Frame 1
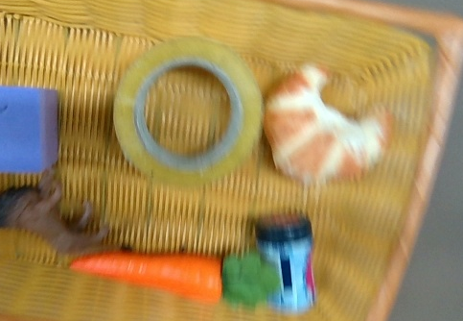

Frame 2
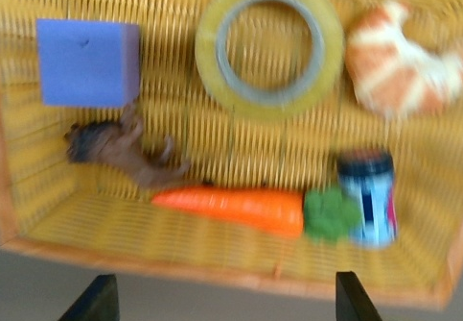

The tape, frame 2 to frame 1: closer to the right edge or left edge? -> left edge
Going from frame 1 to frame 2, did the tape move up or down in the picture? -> up
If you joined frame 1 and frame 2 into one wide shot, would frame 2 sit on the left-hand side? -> yes
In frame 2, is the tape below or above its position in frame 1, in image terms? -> above
